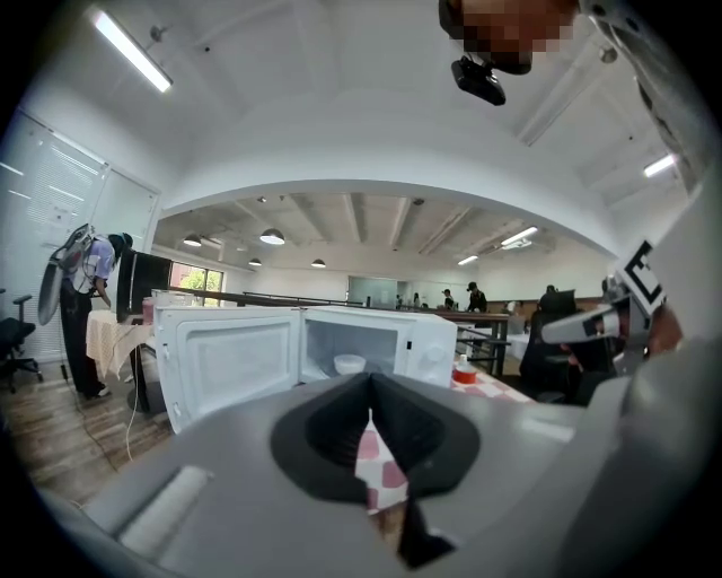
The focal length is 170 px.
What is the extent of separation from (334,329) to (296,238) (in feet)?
17.601

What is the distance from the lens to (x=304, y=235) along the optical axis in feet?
17.474

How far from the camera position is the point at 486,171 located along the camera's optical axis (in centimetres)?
136.6

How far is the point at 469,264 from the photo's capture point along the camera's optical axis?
17.794 ft

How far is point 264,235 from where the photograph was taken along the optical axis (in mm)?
3032

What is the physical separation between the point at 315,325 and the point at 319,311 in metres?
0.114

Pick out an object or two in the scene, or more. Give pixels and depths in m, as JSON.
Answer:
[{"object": "bowl", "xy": [350, 365], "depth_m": 0.480}]

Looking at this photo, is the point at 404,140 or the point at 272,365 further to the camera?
the point at 404,140

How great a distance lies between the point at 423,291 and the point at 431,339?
5330 millimetres

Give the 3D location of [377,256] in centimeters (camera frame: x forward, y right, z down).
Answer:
(550.9, 44.5, -106.6)

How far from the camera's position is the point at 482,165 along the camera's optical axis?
4.502 ft

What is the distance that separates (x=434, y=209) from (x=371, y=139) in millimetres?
3049

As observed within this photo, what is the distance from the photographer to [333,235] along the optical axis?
5.471m

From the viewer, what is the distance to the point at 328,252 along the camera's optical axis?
5518mm

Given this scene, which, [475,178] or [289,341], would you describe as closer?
[289,341]

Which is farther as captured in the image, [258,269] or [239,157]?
[258,269]

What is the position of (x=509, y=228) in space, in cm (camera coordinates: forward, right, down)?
(357.2, 387.2, -161.7)

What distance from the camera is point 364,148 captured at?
142.2 cm
